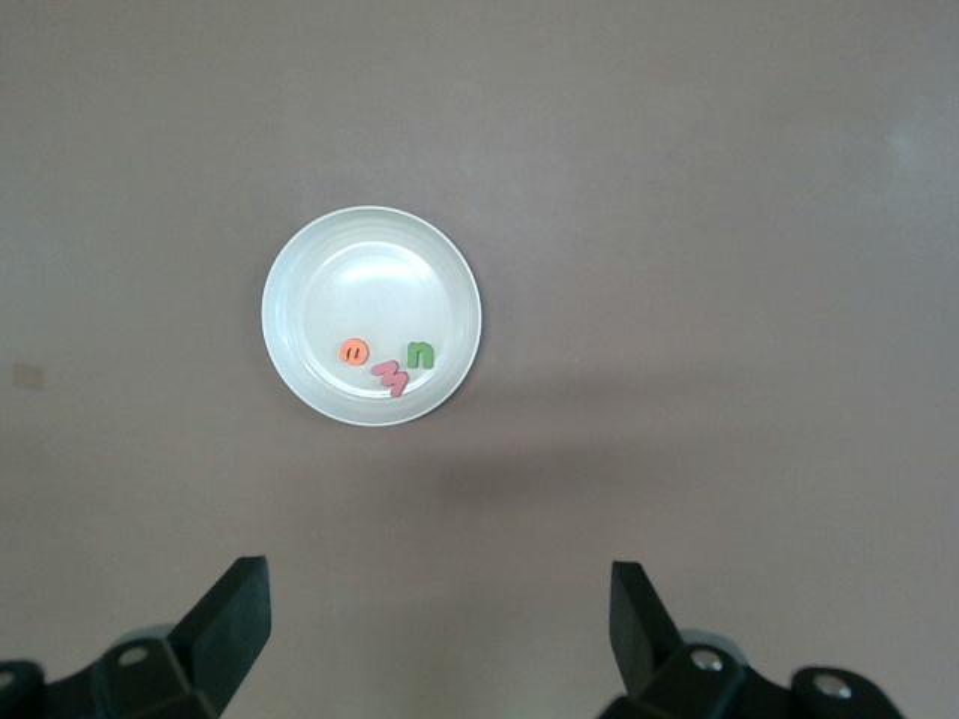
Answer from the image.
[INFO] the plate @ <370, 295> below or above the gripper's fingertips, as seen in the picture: above
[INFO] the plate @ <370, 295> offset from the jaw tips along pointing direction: 39 centimetres
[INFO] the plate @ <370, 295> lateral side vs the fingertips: left
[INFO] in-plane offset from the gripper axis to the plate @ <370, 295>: 9 centimetres left, 8 centimetres up
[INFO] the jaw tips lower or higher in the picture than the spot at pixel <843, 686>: higher
